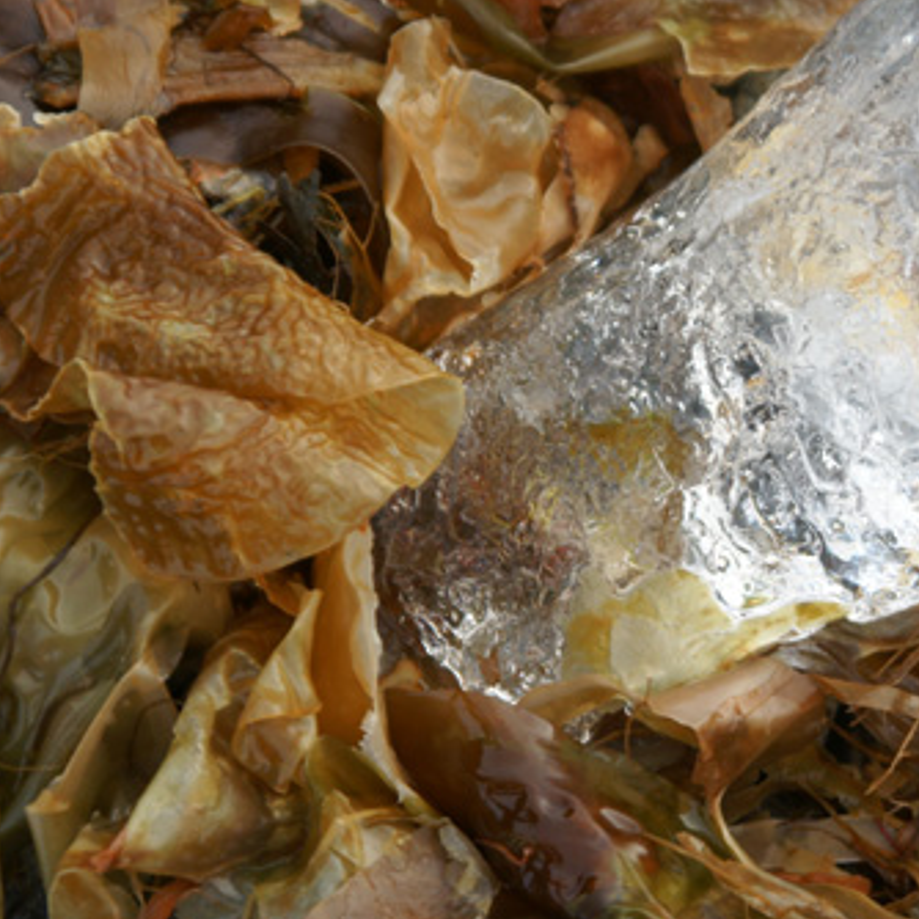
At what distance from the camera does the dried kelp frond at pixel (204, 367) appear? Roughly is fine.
I'd say 37 centimetres.
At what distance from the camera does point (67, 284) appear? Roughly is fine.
I'd say 37 centimetres.
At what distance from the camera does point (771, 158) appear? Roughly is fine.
I'd say 40 centimetres.
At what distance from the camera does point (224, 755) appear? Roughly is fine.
I'd say 37 centimetres.
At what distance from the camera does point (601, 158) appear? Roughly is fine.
I'd say 42 centimetres.
